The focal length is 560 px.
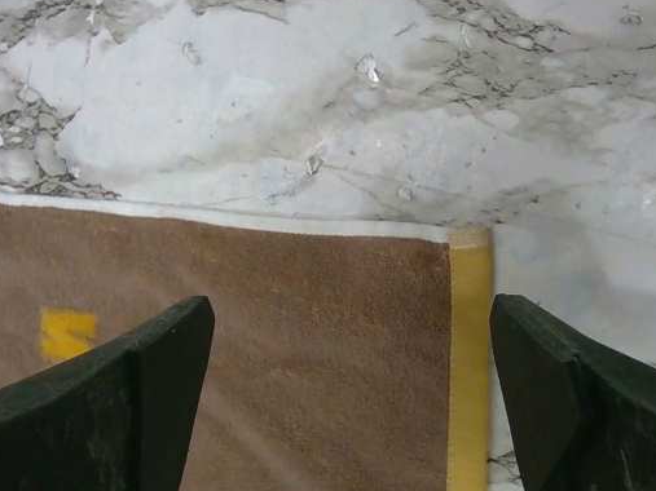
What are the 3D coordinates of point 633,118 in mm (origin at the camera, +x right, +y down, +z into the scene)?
(107, -45, 185)

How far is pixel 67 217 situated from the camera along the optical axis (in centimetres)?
29.5

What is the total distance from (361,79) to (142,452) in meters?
0.165

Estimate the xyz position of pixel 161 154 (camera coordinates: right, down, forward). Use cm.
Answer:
(-7.7, -4.3, 26.8)

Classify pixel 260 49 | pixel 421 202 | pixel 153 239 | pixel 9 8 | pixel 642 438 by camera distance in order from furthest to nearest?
pixel 9 8 > pixel 153 239 > pixel 260 49 > pixel 421 202 > pixel 642 438

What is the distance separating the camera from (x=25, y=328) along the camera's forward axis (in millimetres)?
314

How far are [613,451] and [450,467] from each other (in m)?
0.162

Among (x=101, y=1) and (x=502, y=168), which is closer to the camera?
(x=502, y=168)

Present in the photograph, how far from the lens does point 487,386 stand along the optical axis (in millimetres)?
215

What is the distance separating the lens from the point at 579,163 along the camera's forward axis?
194 mm

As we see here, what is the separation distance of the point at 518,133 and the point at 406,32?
0.194ft

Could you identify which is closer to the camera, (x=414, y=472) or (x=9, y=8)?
(x=414, y=472)

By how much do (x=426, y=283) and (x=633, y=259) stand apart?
0.251 feet

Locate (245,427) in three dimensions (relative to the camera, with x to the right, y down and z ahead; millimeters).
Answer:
(-37, 83, 262)

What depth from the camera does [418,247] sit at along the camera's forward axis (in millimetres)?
221

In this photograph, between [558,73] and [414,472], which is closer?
[558,73]

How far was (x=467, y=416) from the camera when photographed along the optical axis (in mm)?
219

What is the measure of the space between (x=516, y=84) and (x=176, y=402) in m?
0.158

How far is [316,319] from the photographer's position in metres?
0.242

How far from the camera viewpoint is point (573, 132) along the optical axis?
0.194 meters

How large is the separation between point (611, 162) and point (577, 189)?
1.5 centimetres

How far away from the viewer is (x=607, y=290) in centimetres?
19.4

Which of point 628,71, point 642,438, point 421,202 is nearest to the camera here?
point 642,438
